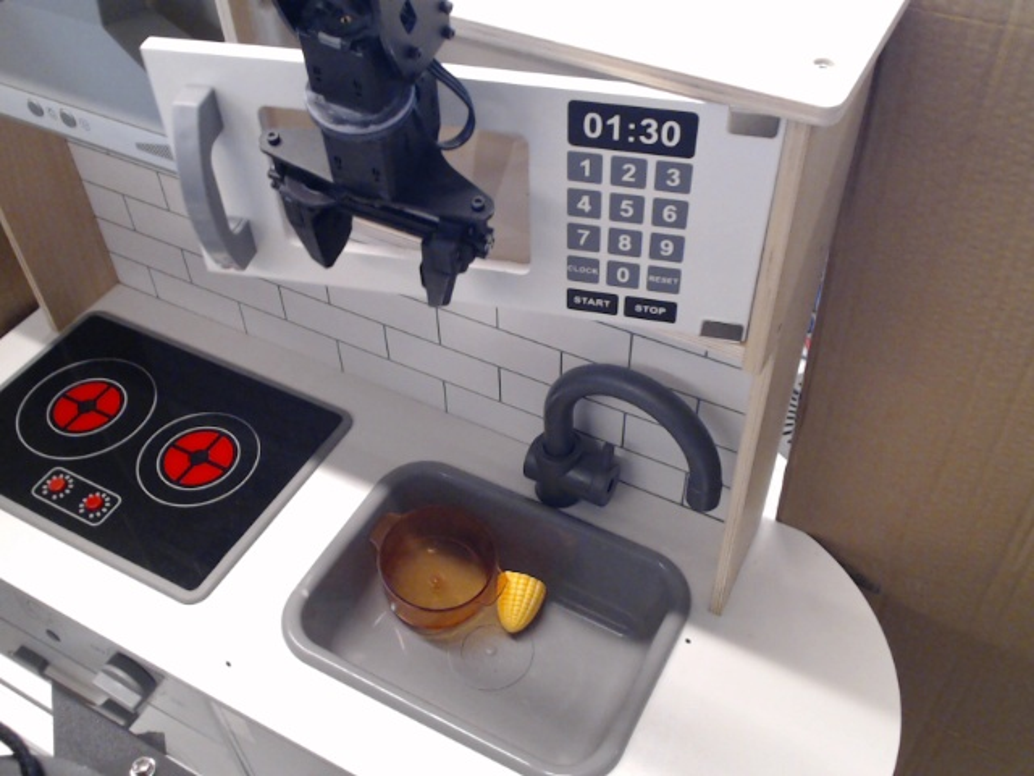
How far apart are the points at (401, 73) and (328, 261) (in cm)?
14.2
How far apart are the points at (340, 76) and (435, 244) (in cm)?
8.6
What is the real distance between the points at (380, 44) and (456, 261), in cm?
10.6
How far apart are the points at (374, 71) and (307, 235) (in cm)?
12.0
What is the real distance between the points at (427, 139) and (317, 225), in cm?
6.5
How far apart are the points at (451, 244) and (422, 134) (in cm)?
4.5
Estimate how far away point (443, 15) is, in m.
0.34
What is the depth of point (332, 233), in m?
0.45
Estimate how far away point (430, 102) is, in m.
0.39
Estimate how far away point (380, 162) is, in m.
0.37
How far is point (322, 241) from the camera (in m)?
0.44
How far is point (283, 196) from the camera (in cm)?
41.4
